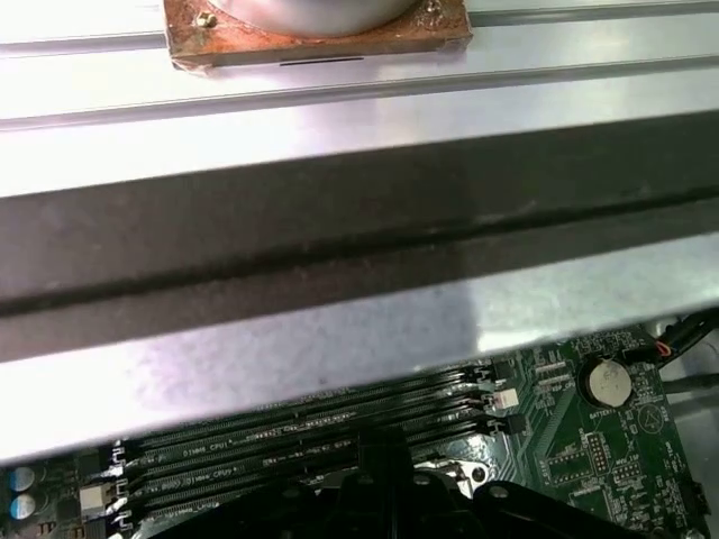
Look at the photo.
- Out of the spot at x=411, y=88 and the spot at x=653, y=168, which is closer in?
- The spot at x=653, y=168
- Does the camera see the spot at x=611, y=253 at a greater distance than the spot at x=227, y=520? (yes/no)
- No
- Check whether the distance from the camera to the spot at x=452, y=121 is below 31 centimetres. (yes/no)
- Yes
